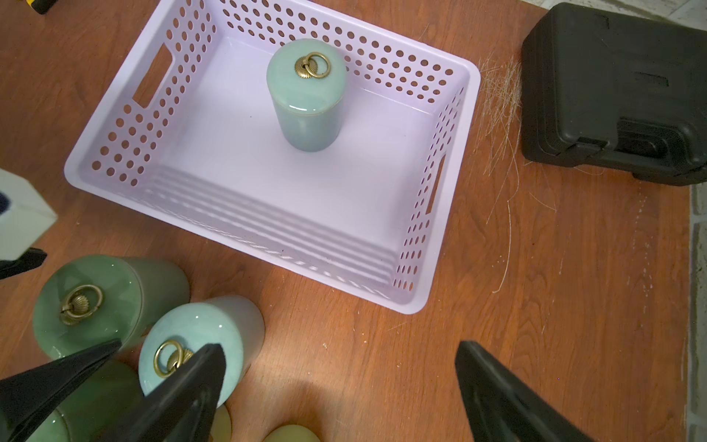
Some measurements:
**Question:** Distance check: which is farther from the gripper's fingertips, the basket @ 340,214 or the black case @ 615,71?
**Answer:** The black case.

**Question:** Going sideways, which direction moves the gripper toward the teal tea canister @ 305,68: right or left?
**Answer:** Left.

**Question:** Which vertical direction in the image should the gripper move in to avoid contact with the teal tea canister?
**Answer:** Down.

